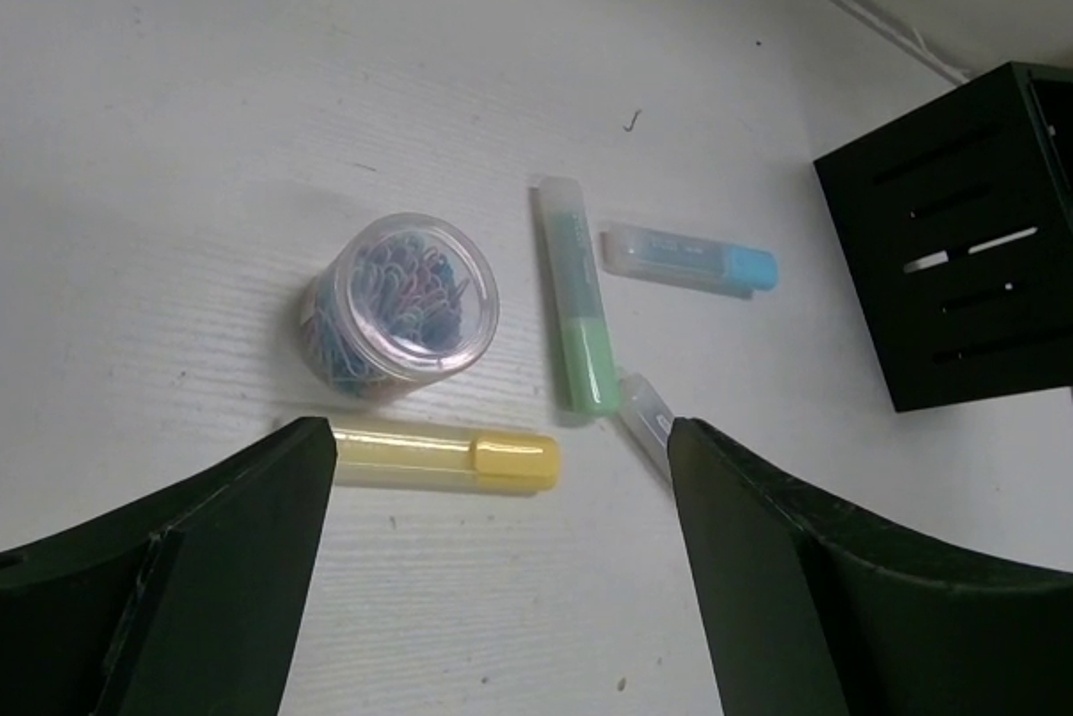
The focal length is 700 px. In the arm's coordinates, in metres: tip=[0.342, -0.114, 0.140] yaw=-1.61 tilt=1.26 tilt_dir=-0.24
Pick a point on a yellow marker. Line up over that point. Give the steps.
Yellow marker: at (385, 453)
Where the gripper would land: (318, 494)
Error right in the picture ≈ 0.021 m
Error up in the picture ≈ 0.016 m
Picture right, in the arm's axes = (cos(yaw), sin(yaw)) = (cos(-1.61), sin(-1.61)) = (-0.039, -0.999)
Picture up, in the arm's axes = (-sin(yaw), cos(yaw)) = (0.999, -0.039)
Move = error right × picture right + error up × picture up = 0.021 × (-0.039, -0.999) + 0.016 × (0.999, -0.039) = (0.015, -0.022) m
New position = tip + move = (0.342, -0.114) + (0.015, -0.022) = (0.357, -0.136) m
Length of the move = √(0.015² + (-0.022)²) = 0.027 m
Lined up before moving (within 0.02 m)? 0.027 ≥ 0.02, so no
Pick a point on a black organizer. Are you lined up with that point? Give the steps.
Black organizer: at (961, 202)
Where the gripper would land: (318, 494)
Error right in the picture ≈ 0.351 m
Error up in the picture ≈ 0.188 m
Picture right, in the arm's axes = (cos(yaw), sin(yaw)) = (cos(-1.61), sin(-1.61)) = (-0.039, -0.999)
Picture up, in the arm's axes = (-sin(yaw), cos(yaw)) = (0.999, -0.039)
Move = error right × picture right + error up × picture up = 0.351 × (-0.039, -0.999) + 0.188 × (0.999, -0.039) = (0.174, -0.358) m
New position = tip + move = (0.342, -0.114) + (0.174, -0.358) = (0.516, -0.472) m
Length of the move = √(0.174² + (-0.358)²) = 0.398 m
Lined up (within 0.02 m)? 0.398 ≥ 0.02, so no
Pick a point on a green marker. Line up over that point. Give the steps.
Green marker: at (589, 367)
Where the gripper would land: (318, 494)
Error right in the picture ≈ 0.114 m
Error up in the picture ≈ 0.063 m
Picture right, in the arm's axes = (cos(yaw), sin(yaw)) = (cos(-1.61), sin(-1.61)) = (-0.039, -0.999)
Picture up, in the arm's axes = (-sin(yaw), cos(yaw)) = (0.999, -0.039)
Move = error right × picture right + error up × picture up = 0.114 × (-0.039, -0.999) + 0.063 × (0.999, -0.039) = (0.058, -0.116) m
New position = tip + move = (0.342, -0.114) + (0.058, -0.116) = (0.400, -0.230) m
Length of the move = √(0.058² + (-0.116)²) = 0.130 m
Lined up before moving (within 0.02 m)? 0.130 ≥ 0.02, so no
